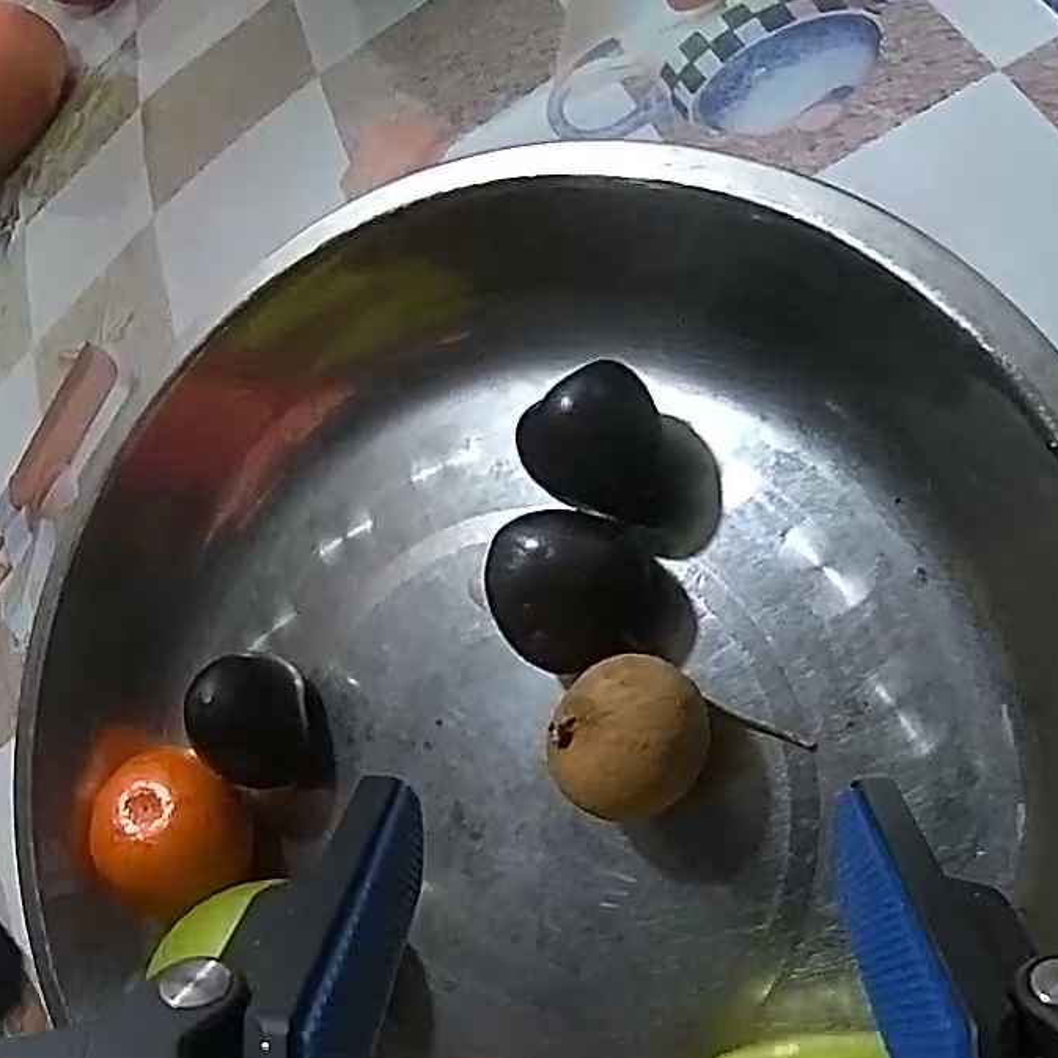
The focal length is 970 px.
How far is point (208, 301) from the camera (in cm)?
23.6
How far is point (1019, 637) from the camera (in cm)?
13.8
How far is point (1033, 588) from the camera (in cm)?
13.4
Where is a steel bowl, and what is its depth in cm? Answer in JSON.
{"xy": [934, 582], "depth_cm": 15.1}
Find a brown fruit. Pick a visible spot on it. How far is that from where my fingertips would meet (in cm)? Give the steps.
Where the fingertips would meet: pixel (626, 819), depth ≈ 12.9 cm
Brown fruit: pixel (628, 738), depth ≈ 14.3 cm
Ahead = object depth - fingertip depth = 14.3 - 12.9 = 1.4 cm
Right of the fingertips ≈ 0.0 cm
Down from the fingertips ≈ -0.9 cm
Distance = √(ahead² + right² + down²) = √(1.4² + 0.0² + (-0.9)²) = 1.7 cm
